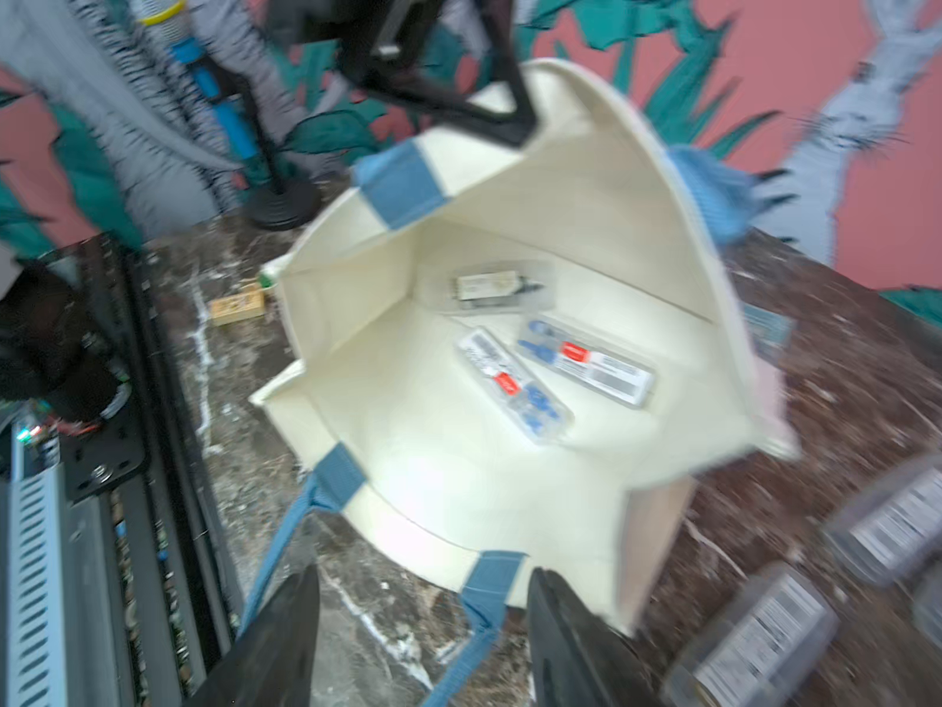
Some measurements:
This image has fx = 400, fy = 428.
whats the distance to the cream canvas bag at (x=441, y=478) from the gripper fingers Answer: The fingertips are 24.2 cm from the cream canvas bag.
